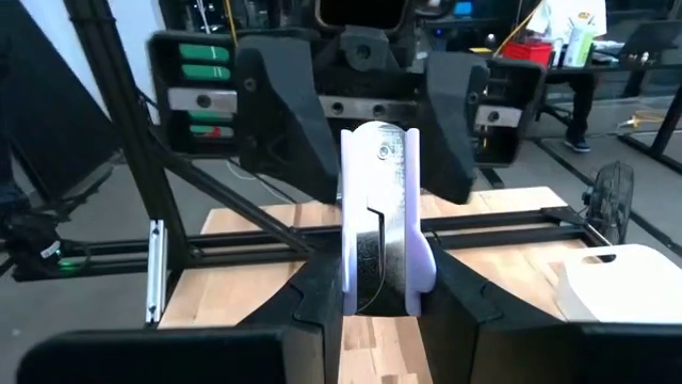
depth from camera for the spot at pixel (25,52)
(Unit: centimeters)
224.6 cm.
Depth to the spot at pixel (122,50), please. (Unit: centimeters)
43.2 cm.
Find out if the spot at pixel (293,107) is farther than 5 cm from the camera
Yes.
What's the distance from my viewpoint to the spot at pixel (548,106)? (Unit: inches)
132.1 in.
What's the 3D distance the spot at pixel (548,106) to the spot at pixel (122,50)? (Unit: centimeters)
375.4 cm.
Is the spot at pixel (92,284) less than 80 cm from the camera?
No.
